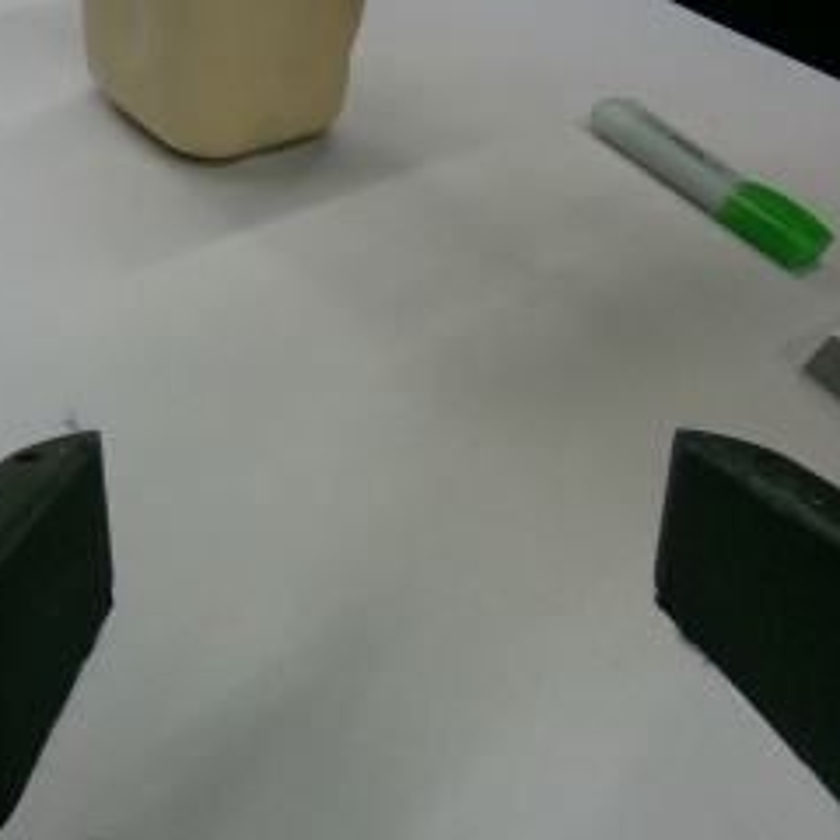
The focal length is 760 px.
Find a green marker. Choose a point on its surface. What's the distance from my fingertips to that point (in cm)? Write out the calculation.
Where the fingertips would meet: pixel (389, 470), depth: about 11.4 cm
Green marker: pixel (754, 211), depth: about 31.2 cm
Ahead = object depth - fingertip depth = 31.2 - 11.4 = 19.8 cm
Right of the fingertips: about 16.8 cm
Down from the fingertips: about -9.4 cm
Total distance = sqrt(ahead^2 + right^2 + down^2) = sqrt(19.8^2 + 16.8^2 + (-9.4)^2) = 27.6 cm
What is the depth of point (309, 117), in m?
0.294
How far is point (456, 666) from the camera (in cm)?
16.6
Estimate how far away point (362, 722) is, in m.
0.154
